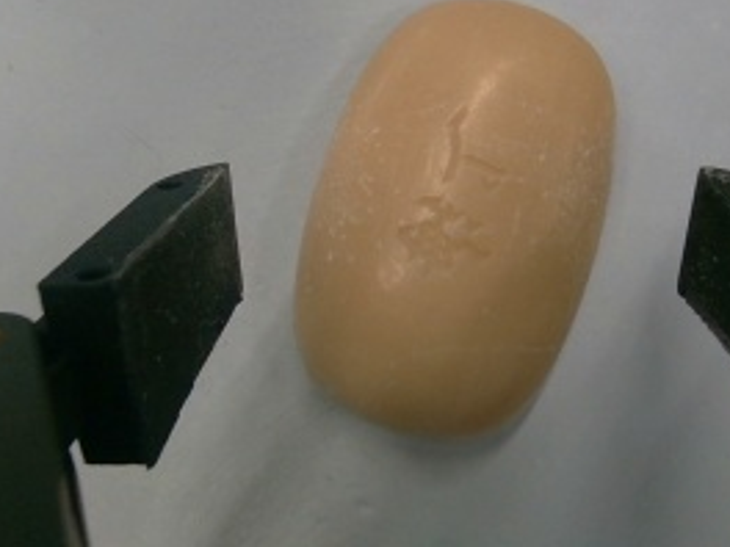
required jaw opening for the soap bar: 56 mm.
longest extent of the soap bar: 91 mm.
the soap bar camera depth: 114 mm.
